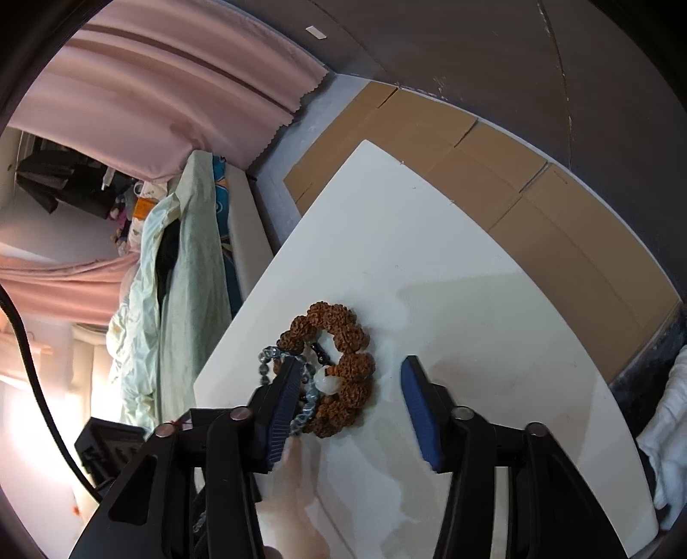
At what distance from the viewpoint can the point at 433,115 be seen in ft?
2.238

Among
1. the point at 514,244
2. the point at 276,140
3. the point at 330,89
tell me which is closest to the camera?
the point at 514,244

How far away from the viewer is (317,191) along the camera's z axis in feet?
3.251

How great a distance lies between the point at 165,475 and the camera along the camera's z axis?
4.6 cm

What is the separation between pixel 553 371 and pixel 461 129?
0.773 m

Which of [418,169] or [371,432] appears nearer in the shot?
[371,432]

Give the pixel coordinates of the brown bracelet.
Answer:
[344, 373]

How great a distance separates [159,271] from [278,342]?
2.264 feet

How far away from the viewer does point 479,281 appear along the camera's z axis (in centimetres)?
12.2

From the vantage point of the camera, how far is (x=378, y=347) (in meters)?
0.158

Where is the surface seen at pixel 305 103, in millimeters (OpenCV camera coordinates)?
(-259, -1177, 1302)

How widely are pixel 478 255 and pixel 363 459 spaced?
0.142 meters

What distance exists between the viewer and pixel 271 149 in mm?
1427

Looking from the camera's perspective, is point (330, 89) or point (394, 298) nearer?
point (394, 298)

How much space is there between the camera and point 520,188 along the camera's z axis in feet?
1.597

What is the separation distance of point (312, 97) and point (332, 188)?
154.2 centimetres

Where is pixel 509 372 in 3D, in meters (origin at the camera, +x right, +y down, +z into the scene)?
(0.076, 0.036, 0.103)

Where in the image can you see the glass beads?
(269, 357)

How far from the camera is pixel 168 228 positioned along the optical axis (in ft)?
2.223
